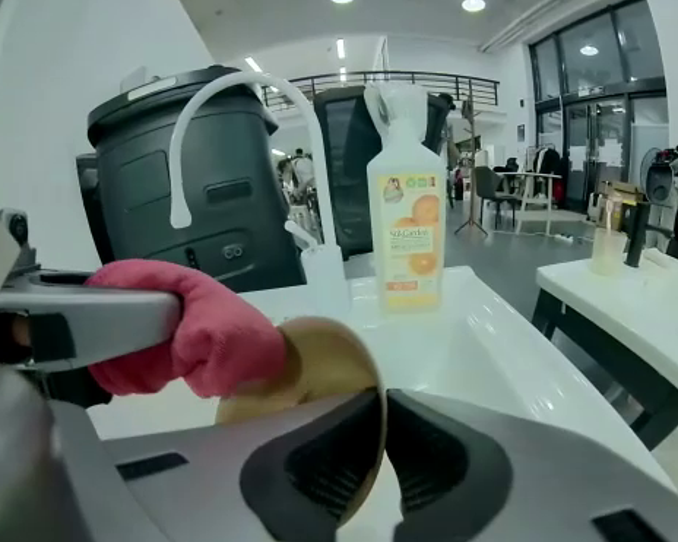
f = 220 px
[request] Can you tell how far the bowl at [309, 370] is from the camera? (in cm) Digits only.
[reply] 14.2
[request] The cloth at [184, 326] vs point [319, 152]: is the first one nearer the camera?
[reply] Yes.
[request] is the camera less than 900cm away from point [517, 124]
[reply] Yes.
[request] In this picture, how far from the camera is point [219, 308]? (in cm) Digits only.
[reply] 12.3
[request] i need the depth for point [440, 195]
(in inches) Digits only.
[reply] 9.4
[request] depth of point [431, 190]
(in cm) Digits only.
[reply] 23.9
